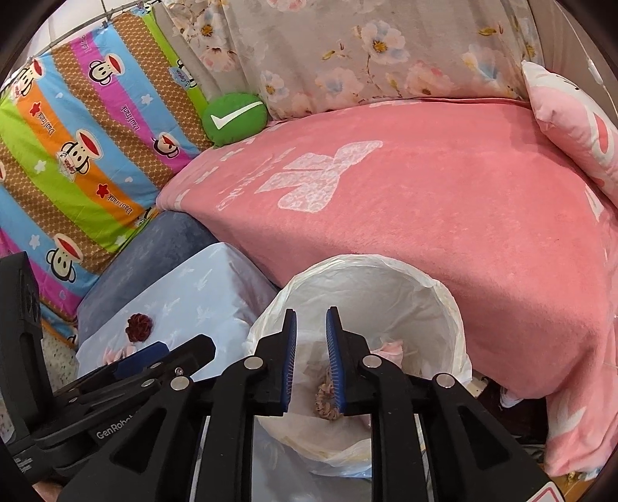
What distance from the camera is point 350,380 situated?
2.92 inches

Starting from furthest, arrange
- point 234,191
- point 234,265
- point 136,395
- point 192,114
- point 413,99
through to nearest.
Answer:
point 192,114, point 413,99, point 234,191, point 234,265, point 136,395

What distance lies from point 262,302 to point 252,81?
1098 mm

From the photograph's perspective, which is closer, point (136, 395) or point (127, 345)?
point (136, 395)

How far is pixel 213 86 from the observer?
963mm

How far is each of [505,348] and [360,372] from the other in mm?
293

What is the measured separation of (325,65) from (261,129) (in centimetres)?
50.7

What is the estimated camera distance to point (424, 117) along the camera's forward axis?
501 mm

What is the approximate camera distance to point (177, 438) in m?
0.045

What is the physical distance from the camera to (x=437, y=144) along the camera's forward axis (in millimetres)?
392

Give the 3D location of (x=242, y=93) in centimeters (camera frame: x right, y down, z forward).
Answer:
(-36.3, -89.2, 101.7)

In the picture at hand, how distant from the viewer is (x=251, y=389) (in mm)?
70

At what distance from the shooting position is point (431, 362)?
0.304 m

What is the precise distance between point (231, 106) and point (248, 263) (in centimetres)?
97.1

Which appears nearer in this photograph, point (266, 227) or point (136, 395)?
point (136, 395)

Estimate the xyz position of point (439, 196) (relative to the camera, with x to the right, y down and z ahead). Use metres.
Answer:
(0.185, -0.092, 0.301)

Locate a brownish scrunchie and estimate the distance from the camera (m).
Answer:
(328,402), 0.345 m

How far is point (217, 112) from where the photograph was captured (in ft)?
3.286
